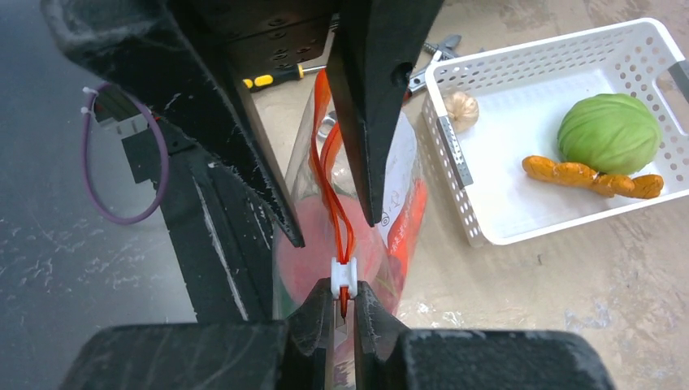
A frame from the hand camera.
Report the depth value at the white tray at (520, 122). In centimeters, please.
46.0 centimeters, roughly.
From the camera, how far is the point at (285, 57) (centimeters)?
Around 14.2 centimeters.
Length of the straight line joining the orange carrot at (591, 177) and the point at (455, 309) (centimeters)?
Looks like 20.9 centimeters.
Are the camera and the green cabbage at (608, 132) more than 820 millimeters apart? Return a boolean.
False
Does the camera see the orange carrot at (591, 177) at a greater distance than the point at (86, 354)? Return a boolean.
True
